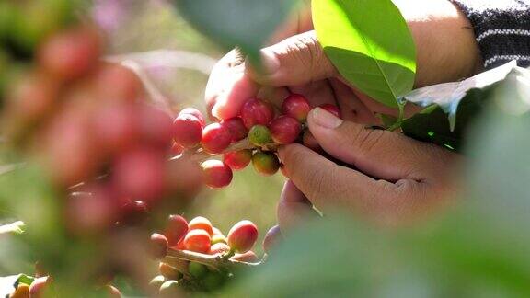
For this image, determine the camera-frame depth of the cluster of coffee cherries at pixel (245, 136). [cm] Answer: 50 cm
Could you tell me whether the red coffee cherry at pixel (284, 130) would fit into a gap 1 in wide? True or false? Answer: true
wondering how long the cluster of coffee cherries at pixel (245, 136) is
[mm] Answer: 76 mm
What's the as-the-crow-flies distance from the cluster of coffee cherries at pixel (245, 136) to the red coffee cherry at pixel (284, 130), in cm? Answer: 2 cm
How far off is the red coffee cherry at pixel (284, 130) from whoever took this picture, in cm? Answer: 50 cm
